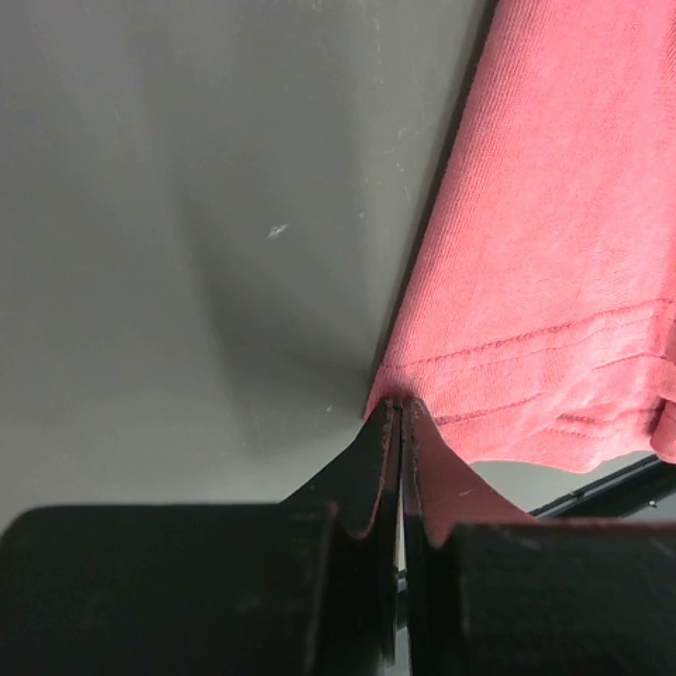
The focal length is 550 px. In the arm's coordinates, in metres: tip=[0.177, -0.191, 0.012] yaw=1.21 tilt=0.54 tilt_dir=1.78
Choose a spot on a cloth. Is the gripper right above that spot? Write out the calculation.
Cloth: pixel (626, 280)
Spot straight below the gripper: (400, 409)
Gap right in the image ≈ 0.070 m
Gap up in the image ≈ 0.024 m
Image right, in the arm's axes = (cos(yaw), sin(yaw)) = (cos(1.21), sin(1.21)) = (0.353, 0.936)
Image up, in the arm's axes = (-sin(yaw), cos(yaw)) = (-0.936, 0.353)
Move = gap right * image right + gap up * image up = 0.070 * (0.353, 0.936) + 0.024 * (-0.936, 0.353) = (0.002, 0.074) m
Goal = tip + move = (0.177, -0.191) + (0.002, 0.074) = (0.179, -0.117) m
Length of the move = sqrt(0.002^2 + 0.074^2) = 0.074 m
Lined up (within 0.02 m)? 0.074 >= 0.02, so no
